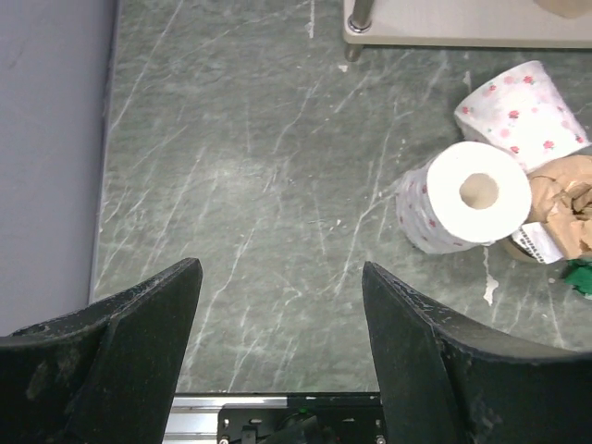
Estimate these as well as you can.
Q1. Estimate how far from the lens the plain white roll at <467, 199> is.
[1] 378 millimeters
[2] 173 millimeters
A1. 1

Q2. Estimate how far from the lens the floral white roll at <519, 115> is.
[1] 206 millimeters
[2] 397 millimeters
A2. 2

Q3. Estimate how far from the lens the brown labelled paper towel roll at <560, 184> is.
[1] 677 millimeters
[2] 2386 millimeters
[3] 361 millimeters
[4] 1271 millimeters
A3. 3

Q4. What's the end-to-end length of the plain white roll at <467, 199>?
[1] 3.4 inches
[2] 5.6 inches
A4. 2

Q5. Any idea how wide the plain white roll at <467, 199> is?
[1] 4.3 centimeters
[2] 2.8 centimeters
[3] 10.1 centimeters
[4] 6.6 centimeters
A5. 3

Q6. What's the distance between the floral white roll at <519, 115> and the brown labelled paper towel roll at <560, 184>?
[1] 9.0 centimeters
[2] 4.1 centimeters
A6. 1

